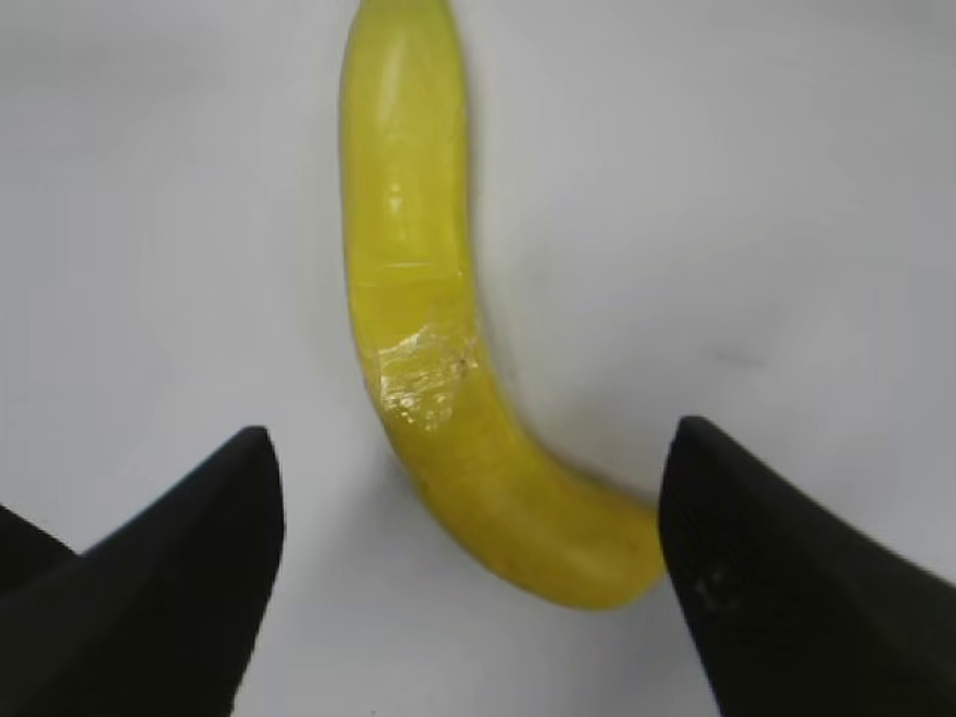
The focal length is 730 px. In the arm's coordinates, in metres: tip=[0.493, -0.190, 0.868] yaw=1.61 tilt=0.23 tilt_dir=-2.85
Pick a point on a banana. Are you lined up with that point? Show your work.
Banana: at (545, 526)
Where the gripper would land: (485, 375)
Gap right in the picture ≈ 0.015 m
Gap up in the picture ≈ -0.039 m
Picture right, in the arm's axes = (cos(yaw), sin(yaw)) = (cos(1.61), sin(1.61)) = (-0.039, 0.999)
Picture up, in the arm's axes = (-sin(yaw), cos(yaw)) = (-0.999, -0.039)
Move = gap right × picture right + gap up × picture up = 0.015 × (-0.039, 0.999) + (-0.039) × (-0.999, -0.039) = (0.038, 0.017) m
Goal = tip + move = (0.493, -0.190) + (0.038, 0.017) = (0.531, -0.173) m
Distance to move = √(0.038² + 0.017²) = 0.042 m
Lined up (within 0.02 m)? 0.042 ≥ 0.02, so no
